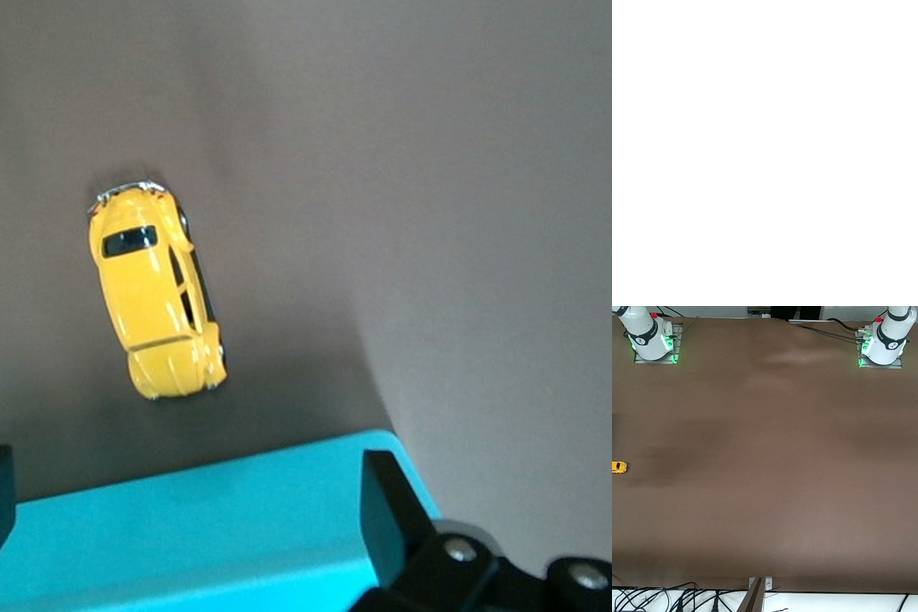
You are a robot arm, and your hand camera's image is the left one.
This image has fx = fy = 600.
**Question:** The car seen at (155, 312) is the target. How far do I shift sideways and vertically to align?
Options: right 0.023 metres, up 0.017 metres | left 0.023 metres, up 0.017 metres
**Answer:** left 0.023 metres, up 0.017 metres

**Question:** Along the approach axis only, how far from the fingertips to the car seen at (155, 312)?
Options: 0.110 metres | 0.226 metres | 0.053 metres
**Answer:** 0.110 metres

